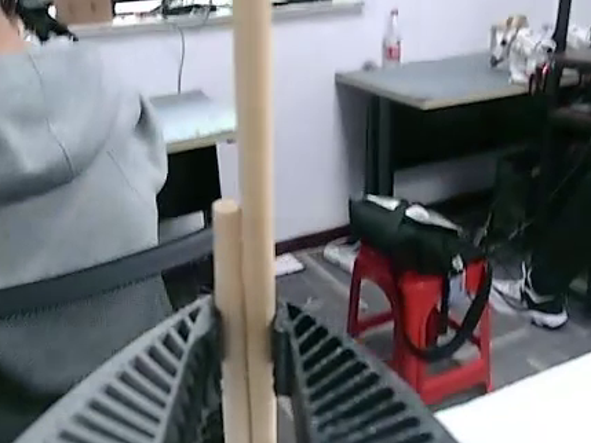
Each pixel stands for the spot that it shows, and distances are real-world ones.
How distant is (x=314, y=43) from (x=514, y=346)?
4.158 feet

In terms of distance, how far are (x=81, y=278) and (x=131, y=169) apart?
1.270ft

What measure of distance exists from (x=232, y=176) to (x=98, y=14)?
75.0 centimetres

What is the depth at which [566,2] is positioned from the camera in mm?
1903

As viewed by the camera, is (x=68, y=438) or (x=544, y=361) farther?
(x=544, y=361)

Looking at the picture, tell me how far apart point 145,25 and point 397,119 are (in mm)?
1010

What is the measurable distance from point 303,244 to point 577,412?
2.00m

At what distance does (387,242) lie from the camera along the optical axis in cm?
159.1

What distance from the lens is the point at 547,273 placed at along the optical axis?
207.8 cm

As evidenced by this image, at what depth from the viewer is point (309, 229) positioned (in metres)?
2.60

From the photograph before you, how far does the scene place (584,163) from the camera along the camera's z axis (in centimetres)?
209.7

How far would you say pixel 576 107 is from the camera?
202.3cm

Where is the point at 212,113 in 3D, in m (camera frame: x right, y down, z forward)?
(-0.250, -0.327, 1.857)

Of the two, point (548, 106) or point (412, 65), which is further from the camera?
point (412, 65)

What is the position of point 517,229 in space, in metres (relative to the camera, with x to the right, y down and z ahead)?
(0.862, 0.028, 2.474)

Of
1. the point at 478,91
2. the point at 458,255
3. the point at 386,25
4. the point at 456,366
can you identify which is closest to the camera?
the point at 458,255

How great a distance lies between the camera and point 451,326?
70.86 inches

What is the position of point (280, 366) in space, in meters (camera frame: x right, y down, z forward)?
(-0.003, 0.028, 0.119)

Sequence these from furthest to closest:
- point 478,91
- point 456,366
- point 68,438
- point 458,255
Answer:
1. point 478,91
2. point 456,366
3. point 458,255
4. point 68,438

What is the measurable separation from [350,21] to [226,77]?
1.784 ft

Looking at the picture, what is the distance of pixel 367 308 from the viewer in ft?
6.88

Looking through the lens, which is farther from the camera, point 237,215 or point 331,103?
point 331,103

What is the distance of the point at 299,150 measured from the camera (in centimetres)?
244.3
